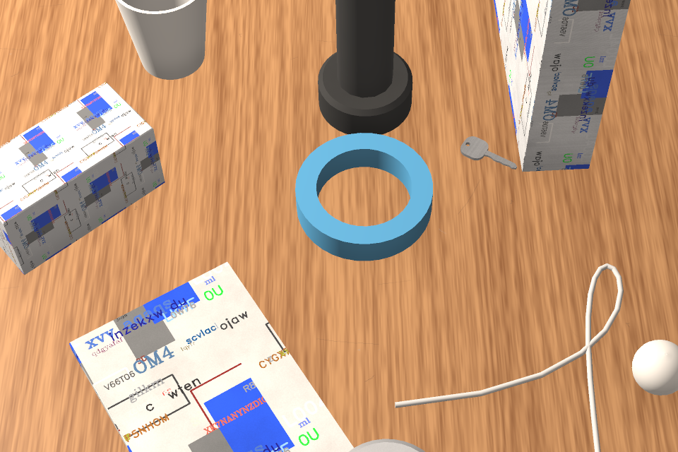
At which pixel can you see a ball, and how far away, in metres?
[657, 367], 0.878 metres

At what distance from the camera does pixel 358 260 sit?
0.976m

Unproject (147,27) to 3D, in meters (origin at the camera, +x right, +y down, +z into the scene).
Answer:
(-0.157, -0.162, 1.020)

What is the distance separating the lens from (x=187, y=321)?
934mm

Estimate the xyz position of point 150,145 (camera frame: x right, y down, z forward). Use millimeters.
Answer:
(-147, -63, 975)

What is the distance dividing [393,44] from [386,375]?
0.873ft

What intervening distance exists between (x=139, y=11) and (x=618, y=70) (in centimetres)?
41.3

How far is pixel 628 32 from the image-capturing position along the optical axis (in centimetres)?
110.9

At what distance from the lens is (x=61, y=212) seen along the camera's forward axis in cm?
95.3

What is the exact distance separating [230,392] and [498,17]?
43.1 cm

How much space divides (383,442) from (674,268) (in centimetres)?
32.2

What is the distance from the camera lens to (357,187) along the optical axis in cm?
101.6

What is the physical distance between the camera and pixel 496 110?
106.0 centimetres

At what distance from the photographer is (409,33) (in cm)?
111.2

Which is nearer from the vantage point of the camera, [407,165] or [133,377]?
[133,377]

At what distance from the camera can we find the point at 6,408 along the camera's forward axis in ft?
2.978

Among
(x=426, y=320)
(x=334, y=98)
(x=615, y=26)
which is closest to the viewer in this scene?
(x=615, y=26)

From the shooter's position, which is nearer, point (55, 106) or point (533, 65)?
point (533, 65)
